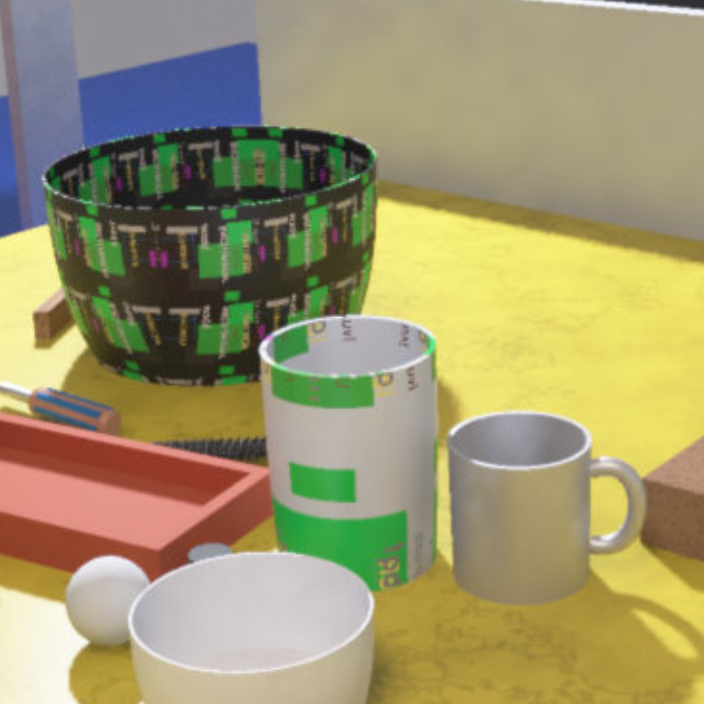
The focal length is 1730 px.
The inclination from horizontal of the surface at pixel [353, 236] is 86°.
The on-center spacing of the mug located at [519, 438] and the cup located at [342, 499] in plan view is 3.5 in.
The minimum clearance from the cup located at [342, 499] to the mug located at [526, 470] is 0.3 in.
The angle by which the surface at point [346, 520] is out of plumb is 2°.
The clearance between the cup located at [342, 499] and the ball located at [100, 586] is 3.2 in.
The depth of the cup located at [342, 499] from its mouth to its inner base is 4.5 in.
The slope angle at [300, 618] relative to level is 81°.
